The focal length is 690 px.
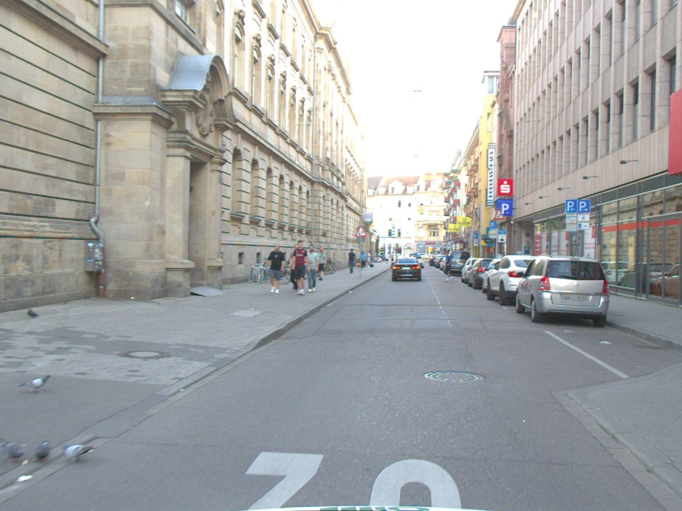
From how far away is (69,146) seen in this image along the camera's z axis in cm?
1705

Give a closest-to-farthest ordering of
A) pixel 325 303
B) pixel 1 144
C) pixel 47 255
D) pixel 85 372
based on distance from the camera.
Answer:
pixel 85 372, pixel 1 144, pixel 47 255, pixel 325 303

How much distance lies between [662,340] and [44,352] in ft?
36.5

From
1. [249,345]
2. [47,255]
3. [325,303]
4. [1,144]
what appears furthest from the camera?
[325,303]

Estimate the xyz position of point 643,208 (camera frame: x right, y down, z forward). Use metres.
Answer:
(10.30, -1.53, 23.49)

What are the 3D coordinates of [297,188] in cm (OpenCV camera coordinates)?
(-287, -416, 4491)

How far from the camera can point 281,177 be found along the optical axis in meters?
40.6

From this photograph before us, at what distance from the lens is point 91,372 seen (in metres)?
8.89

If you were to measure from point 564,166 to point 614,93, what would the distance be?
8714mm

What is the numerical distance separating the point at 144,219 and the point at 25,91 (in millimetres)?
4432

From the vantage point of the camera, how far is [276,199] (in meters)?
38.2

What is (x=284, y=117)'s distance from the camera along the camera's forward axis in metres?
40.6

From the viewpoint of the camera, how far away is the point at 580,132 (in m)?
32.2

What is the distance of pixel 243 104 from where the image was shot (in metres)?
30.4

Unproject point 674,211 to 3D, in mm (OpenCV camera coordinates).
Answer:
(10028, -1250, 20748)

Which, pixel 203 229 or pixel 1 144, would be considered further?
pixel 203 229

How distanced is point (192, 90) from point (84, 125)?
306 cm

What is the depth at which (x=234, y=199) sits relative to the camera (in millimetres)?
30657

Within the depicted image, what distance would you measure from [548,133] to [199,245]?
984 inches

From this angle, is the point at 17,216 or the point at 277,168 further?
the point at 277,168

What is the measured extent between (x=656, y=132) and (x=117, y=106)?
16.6 meters

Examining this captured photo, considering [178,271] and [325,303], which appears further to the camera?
[325,303]

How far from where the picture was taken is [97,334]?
39.7 feet
